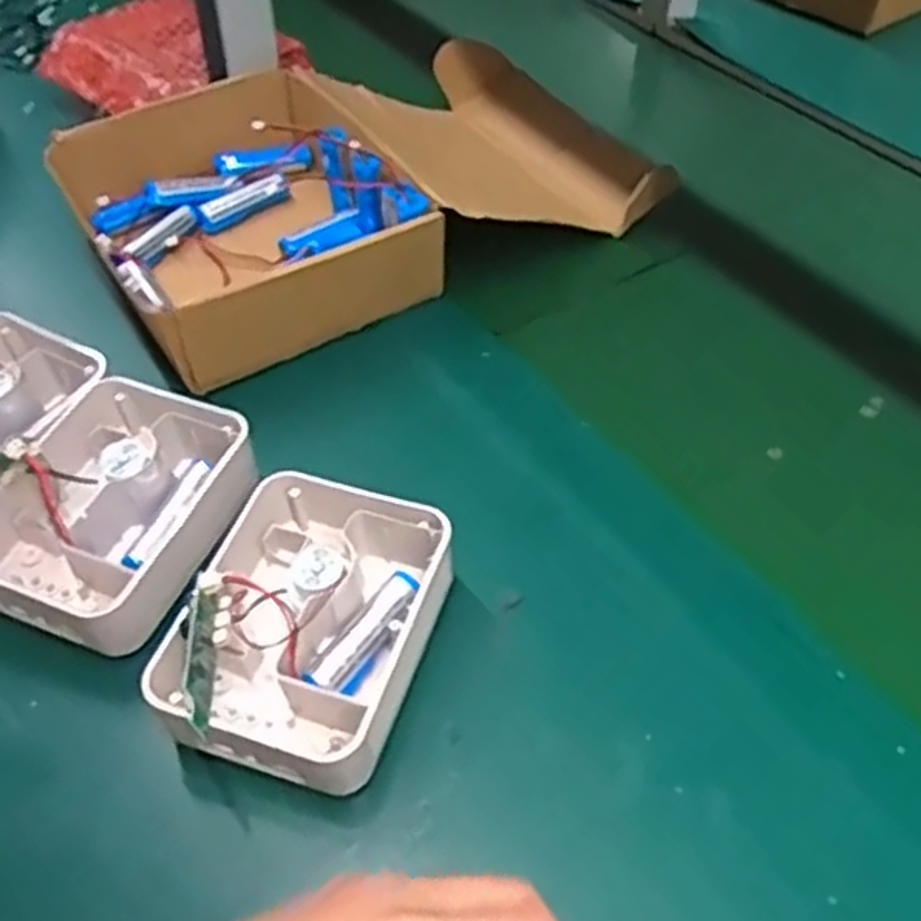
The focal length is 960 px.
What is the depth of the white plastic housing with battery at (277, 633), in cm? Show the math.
Edge pixels: (357, 487), (240, 766)
Real size ≈ 13.8 cm
Size in the image = √((357 − 240)² + (766 − 487)²) = 303 px
Distance = focal length × real size ÷ size in the image = 960 × 13.8 ÷ 303 = 43.7 cm
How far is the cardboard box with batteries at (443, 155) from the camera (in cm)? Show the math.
Edge pixels: (165, 357), (666, 167)
Real size ≈ 37.5 cm
Size in the image = √((666 − 165)² + (357 − 167)²) = 536 px
Distance = focal length × real size ÷ size in the image = 960 × 37.5 ÷ 536 = 67.2 cm
